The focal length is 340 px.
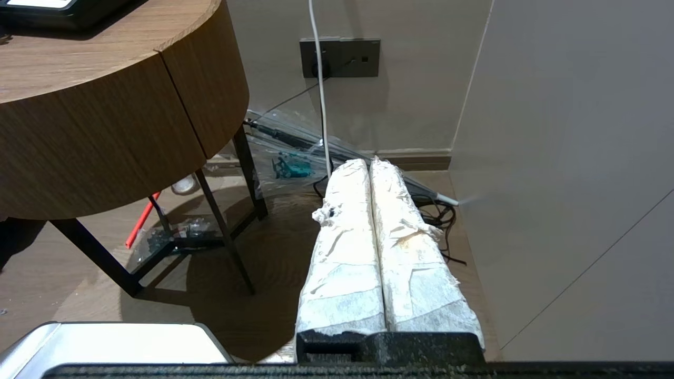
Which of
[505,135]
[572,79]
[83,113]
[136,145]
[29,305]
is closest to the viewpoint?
[83,113]

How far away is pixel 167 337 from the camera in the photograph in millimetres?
476

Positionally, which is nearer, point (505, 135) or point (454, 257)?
point (505, 135)

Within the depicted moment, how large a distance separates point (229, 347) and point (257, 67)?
2.032 ft

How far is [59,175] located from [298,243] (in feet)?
1.90

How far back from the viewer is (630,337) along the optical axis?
14.34 inches

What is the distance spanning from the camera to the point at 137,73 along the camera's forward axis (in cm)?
32.4

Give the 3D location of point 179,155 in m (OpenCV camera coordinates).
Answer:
(-0.192, -0.044, 0.410)

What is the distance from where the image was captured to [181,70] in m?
0.36

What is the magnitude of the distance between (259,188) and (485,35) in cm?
60.2

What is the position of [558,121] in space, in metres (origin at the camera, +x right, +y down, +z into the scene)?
(0.307, -0.097, 0.468)

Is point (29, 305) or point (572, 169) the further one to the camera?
point (29, 305)

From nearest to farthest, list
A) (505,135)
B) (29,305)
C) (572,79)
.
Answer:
(572,79), (505,135), (29,305)

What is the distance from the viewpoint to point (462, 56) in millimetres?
739

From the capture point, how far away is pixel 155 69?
33.6 cm

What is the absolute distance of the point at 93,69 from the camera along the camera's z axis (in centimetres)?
31.1

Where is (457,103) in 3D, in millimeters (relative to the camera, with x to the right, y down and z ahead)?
(297, -217, 838)

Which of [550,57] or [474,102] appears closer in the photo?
[550,57]

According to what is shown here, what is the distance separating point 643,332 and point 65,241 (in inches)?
46.12

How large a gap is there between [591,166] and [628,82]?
0.10 meters

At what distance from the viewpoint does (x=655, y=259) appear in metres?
0.33

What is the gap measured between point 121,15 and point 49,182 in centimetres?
20.9

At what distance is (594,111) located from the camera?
398mm
